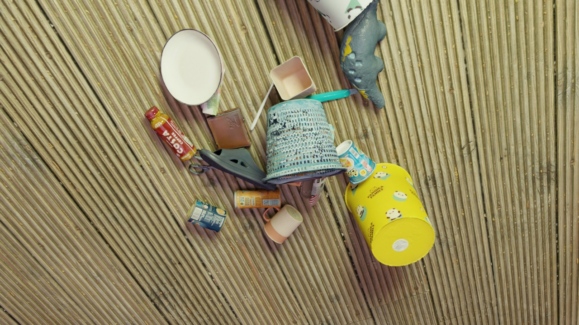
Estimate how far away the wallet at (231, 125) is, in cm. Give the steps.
Edges: (224, 111), (236, 148)
Physical size parallel to the image plane ≈ 11.3 cm
Apparent size = √((236 - 224)² + (148 - 111)²) = 39 px
Focal length ≈ 420 px
Depth = focal length × physical size / apparent size = 420 × 11.3 / 39 = 121.7 cm
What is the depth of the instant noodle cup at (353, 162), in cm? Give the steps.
Edges: (336, 147), (368, 177)
Physical size parallel to the image plane ≈ 13.4 cm
Apparent size = √((368 - 336)² + (177 - 147)²) = 44 px
Depth = focal length × physical size / apparent size = 420 × 13.4 / 44 = 127.9 cm
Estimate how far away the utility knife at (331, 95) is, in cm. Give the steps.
Edges: (305, 98), (356, 89)
Physical size parallel to the image plane ≈ 14.8 cm
Apparent size = √((356 - 305)² + (98 - 89)²) = 52 px
Depth = focal length × physical size / apparent size = 420 × 14.8 / 52 = 119.5 cm
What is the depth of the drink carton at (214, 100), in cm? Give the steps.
Edges: (221, 84), (200, 106)
Physical size parallel to the image plane ≈ 8.2 cm
Apparent size = √((221 - 200)² + (106 - 84)²) = 30 px
Depth = focal length × physical size / apparent size = 420 × 8.2 / 30 = 114.8 cm
